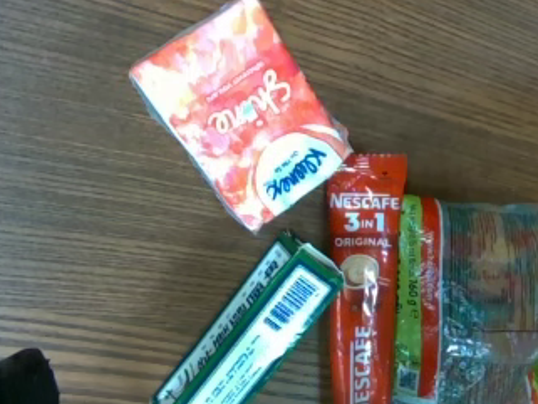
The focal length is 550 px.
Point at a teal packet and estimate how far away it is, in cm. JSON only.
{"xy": [238, 336], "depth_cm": 20.6}
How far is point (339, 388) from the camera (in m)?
0.252
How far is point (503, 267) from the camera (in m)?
0.244
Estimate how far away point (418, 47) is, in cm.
24.4
